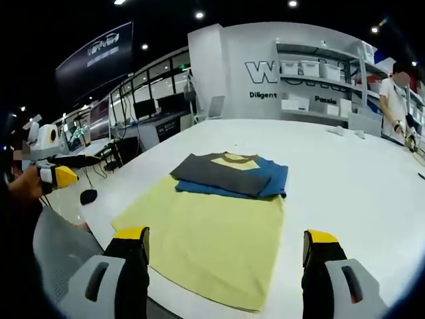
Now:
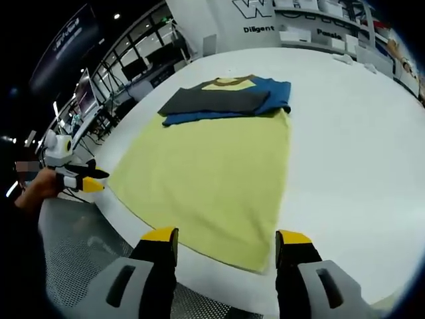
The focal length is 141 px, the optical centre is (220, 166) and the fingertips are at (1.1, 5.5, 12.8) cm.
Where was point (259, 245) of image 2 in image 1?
[258, 295]
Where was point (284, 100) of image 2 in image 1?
[282, 187]
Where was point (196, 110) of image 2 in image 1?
[208, 184]
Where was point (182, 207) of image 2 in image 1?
[196, 265]
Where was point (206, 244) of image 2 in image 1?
[217, 294]
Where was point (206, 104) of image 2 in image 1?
[217, 179]
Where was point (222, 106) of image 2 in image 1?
[231, 186]
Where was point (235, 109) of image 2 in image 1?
[242, 191]
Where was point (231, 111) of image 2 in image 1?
[238, 192]
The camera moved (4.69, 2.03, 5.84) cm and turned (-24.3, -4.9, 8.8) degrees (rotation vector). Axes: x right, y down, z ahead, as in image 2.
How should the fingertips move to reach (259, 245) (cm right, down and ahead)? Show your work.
In image 1: (258, 295)
Lens distortion: too large to triangulate
Depth by eye ≈ 12.2 cm
Right of the camera ≈ 3.9 cm
Down from the camera ≈ 7.9 cm
From the fingertips = (right, down, depth) − fingertips = (3.9, 7.9, 12.2) − (1.1, 5.5, 12.8) = (2.8, 2.4, -0.6) cm
Between the fingers? no
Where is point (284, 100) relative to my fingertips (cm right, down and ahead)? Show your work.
In image 1: (282, 187)
Lens distortion: too large to triangulate
Depth by eye ≈ 21.7 cm
Right of the camera ≈ 11.6 cm
Down from the camera ≈ -12.1 cm
From the fingertips = (right, down, depth) − fingertips = (11.6, -12.1, 21.7) − (1.1, 5.5, 12.8) = (10.5, -17.6, 8.9) cm
Between the fingers? no
